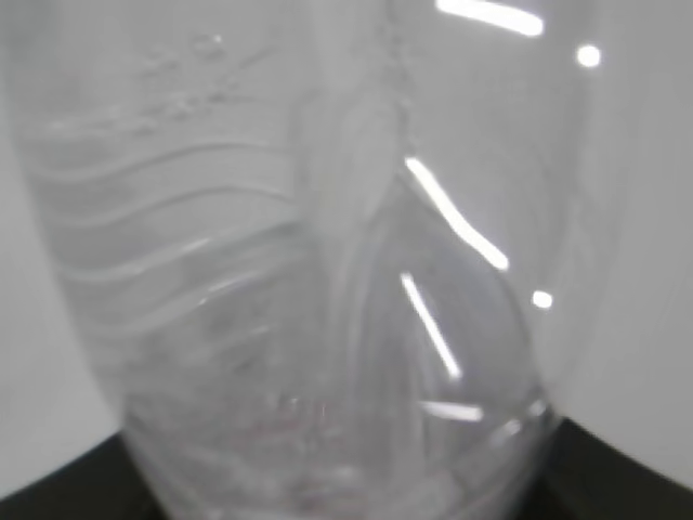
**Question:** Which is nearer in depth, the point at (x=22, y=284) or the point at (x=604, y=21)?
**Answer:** The nearer one is the point at (x=22, y=284).

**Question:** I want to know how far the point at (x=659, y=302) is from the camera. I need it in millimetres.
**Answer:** About 306 millimetres from the camera.

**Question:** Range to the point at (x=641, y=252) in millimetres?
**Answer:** I'd estimate 316 millimetres.

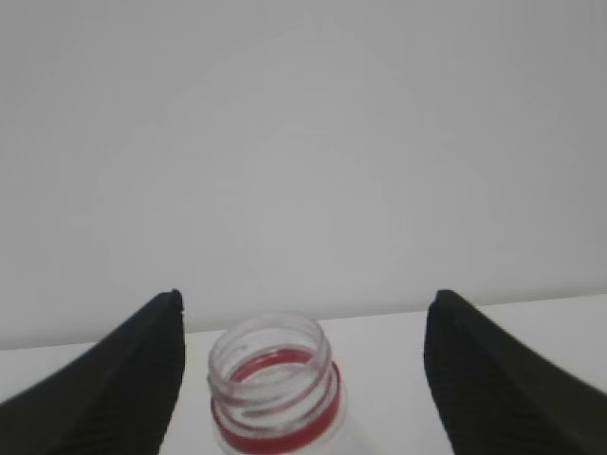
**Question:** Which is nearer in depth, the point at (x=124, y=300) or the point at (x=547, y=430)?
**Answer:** The nearer one is the point at (x=547, y=430).

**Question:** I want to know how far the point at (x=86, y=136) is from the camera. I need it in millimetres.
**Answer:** About 435 millimetres from the camera.

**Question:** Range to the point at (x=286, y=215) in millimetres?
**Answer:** I'd estimate 459 millimetres.

